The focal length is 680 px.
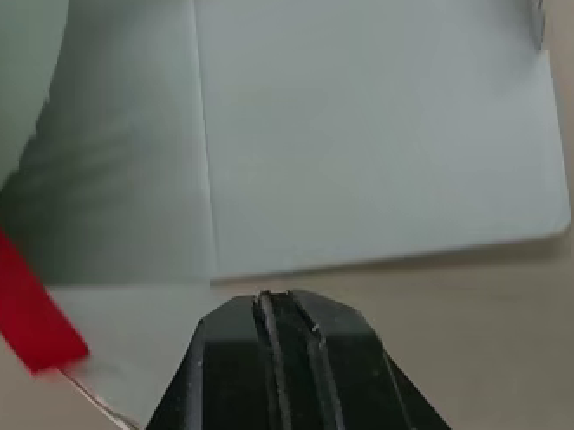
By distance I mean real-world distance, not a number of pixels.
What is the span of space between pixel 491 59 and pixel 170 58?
3.14 inches

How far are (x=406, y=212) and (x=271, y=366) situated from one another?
8.9 cm

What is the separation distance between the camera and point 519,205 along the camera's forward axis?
145 mm

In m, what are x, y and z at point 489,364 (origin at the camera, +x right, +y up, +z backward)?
(0.042, -0.031, -0.144)

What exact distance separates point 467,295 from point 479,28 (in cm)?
5.7

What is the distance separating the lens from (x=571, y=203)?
0.142m

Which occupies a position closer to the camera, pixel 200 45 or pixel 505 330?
pixel 505 330

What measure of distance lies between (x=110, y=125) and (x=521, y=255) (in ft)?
0.359

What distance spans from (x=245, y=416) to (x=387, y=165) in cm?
10.1

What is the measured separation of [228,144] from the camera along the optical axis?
0.171 meters

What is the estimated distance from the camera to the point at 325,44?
0.165 m

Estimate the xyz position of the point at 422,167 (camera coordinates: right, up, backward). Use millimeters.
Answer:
(29, 10, -153)

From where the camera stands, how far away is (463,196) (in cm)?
14.9

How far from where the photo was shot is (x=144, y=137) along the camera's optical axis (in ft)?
0.593

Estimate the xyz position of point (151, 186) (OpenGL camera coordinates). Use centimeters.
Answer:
(-3.6, 0.7, -17.8)

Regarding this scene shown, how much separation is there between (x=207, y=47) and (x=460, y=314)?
0.090 m

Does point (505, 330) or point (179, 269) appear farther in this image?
point (179, 269)

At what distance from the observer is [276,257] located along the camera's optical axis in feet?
0.536

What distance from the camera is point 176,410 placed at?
66 mm

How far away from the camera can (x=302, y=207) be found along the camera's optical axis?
16.2 cm
